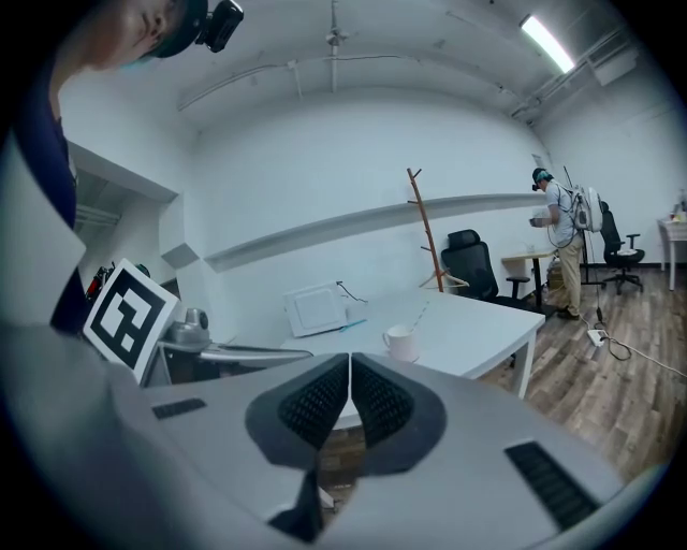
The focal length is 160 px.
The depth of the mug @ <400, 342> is 0.41 m.
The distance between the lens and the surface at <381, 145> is 1.28 m.
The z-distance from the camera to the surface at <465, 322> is 0.53 m.
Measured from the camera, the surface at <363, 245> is 1.41 m away.
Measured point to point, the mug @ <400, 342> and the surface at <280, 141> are 1.82 m apart.
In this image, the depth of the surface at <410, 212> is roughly 1.45 m.
